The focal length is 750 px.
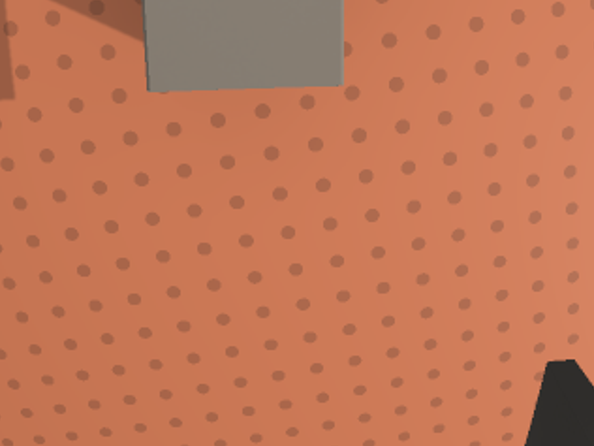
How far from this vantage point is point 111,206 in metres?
0.156

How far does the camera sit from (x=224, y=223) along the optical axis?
0.160 meters

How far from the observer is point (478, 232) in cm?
16.5

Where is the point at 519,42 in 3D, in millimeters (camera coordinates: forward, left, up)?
(148, -47, 37)

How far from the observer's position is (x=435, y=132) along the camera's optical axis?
0.155 meters

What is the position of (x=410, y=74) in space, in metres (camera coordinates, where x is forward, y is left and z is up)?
(0.149, -0.023, 0.030)

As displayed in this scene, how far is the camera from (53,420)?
7.07 inches

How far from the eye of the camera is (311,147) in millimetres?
154

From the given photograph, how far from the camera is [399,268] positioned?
0.550 ft

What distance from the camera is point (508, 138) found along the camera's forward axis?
0.157 m

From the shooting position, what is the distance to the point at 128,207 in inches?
6.16

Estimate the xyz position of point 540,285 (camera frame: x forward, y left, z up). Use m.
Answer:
(0.173, -0.058, -0.016)
